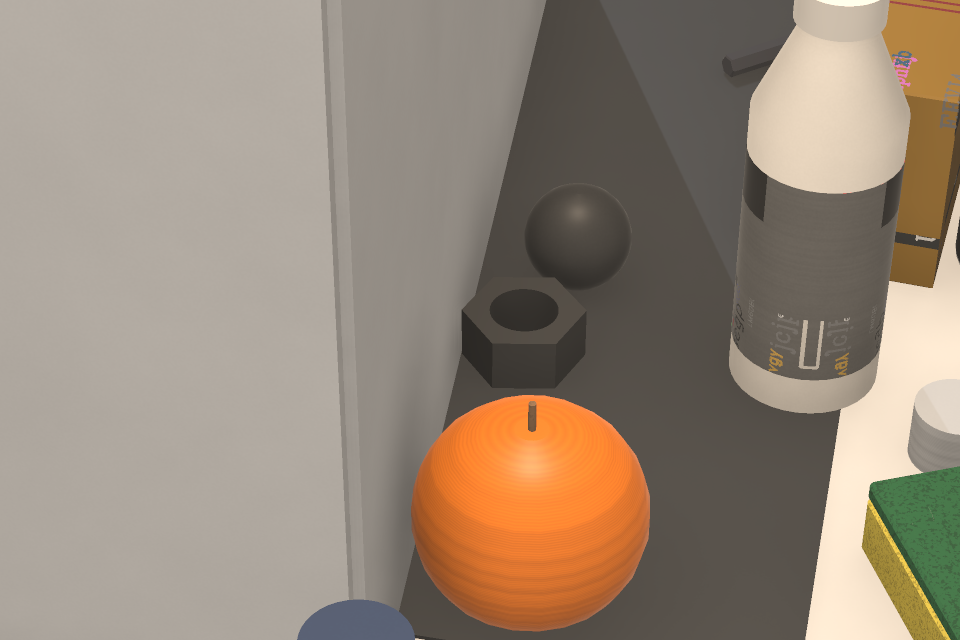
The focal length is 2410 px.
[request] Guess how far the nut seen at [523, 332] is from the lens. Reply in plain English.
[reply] Estimated at 84.4 cm.
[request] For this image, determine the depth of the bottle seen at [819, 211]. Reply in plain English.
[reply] Its depth is about 78.8 cm.
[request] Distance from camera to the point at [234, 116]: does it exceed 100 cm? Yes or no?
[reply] No.
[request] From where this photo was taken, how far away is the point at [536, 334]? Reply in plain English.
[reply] 84.3 cm.
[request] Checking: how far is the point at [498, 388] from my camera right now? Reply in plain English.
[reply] Close to 85.2 cm.
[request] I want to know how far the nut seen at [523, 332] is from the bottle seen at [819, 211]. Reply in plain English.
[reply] They're about 11.8 cm apart.
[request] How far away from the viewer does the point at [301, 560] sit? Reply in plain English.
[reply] It's roughly 67.8 cm from the lens.
